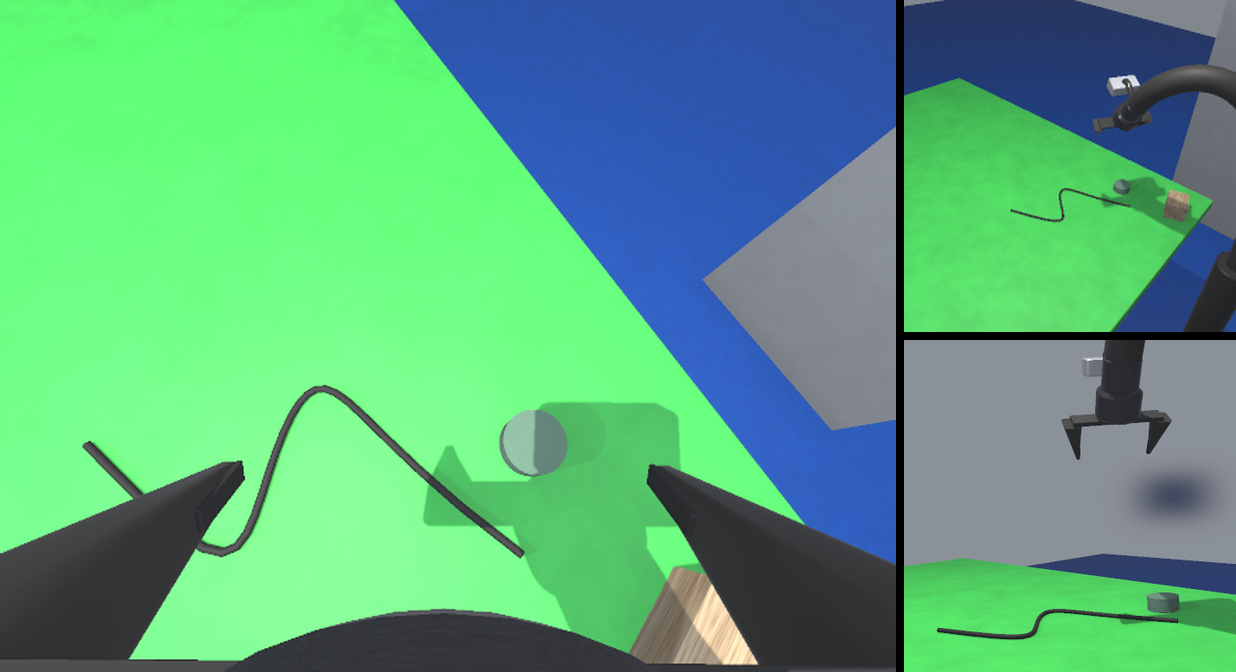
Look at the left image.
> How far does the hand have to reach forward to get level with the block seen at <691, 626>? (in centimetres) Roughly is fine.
11 cm
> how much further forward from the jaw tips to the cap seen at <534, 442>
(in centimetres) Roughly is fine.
19 cm
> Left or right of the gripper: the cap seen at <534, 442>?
Right
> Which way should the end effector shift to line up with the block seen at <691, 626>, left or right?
Right
